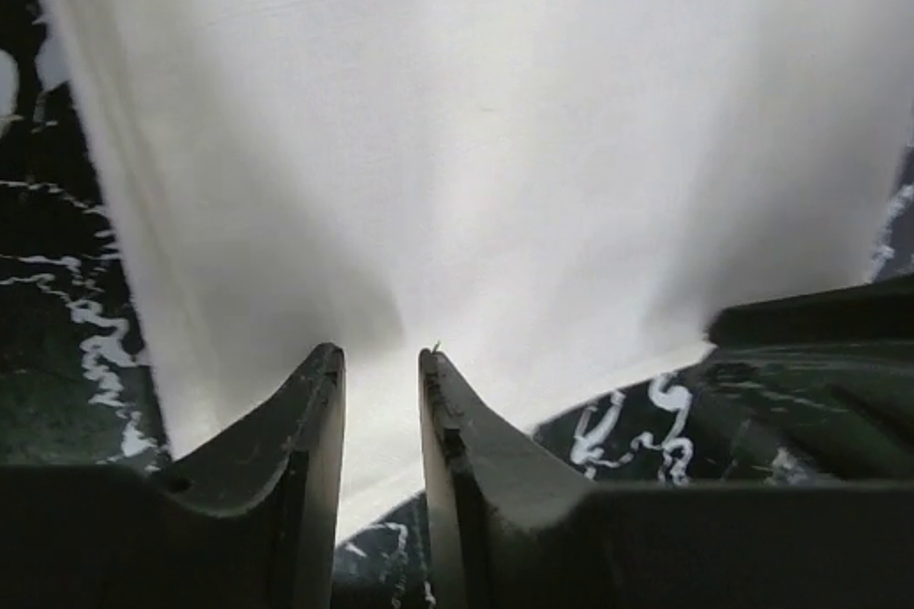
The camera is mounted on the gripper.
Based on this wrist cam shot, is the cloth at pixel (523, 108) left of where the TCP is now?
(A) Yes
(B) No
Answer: (B) No
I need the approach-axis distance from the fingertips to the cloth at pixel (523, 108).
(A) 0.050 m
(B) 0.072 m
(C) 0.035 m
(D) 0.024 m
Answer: (A) 0.050 m
